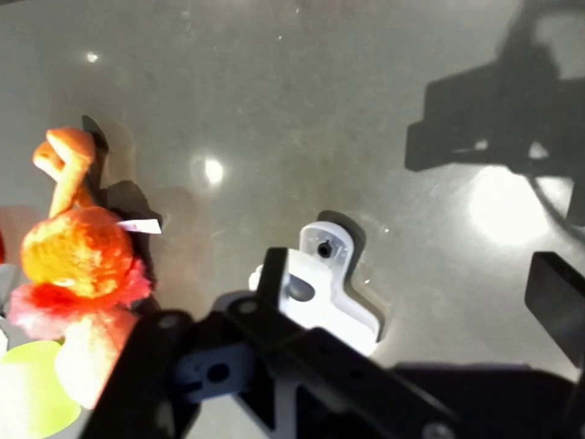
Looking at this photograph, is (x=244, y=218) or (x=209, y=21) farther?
(x=244, y=218)

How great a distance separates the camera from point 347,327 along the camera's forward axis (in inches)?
10.19

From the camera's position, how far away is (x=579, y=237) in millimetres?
194

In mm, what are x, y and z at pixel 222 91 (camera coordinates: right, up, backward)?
(-44, 80, -286)

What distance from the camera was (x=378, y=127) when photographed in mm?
234

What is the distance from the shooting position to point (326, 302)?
253mm

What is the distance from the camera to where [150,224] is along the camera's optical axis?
35.5 cm

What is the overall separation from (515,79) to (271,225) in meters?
0.166

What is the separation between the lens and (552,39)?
0.588ft

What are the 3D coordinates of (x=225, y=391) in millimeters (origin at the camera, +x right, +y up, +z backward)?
(-17, -45, -118)

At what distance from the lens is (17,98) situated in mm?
418

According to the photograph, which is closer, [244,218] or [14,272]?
[244,218]

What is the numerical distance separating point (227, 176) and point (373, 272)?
0.118 meters

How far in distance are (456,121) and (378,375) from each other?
0.528 feet

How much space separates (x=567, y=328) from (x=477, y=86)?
11.9 centimetres

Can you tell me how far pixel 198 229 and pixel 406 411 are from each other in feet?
0.915

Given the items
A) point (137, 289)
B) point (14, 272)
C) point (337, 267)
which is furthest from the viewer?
point (14, 272)

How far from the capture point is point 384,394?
7.6 centimetres

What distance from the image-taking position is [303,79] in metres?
0.251

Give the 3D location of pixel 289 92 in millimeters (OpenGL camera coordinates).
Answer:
(-1, 73, -258)

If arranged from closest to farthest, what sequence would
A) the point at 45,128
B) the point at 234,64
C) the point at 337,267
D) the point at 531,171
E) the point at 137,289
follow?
the point at 531,171, the point at 337,267, the point at 234,64, the point at 137,289, the point at 45,128

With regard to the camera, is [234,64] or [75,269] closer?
[234,64]

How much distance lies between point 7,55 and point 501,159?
414 mm
